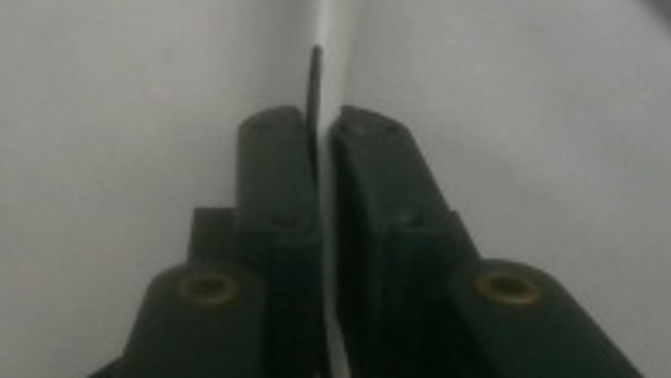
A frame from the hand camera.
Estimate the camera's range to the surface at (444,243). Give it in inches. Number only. 2.9
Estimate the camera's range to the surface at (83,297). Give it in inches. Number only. 4.5
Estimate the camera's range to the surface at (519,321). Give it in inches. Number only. 2.6
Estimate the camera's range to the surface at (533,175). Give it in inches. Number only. 4.8
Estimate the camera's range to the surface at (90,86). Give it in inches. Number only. 4.6
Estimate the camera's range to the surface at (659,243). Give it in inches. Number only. 4.9
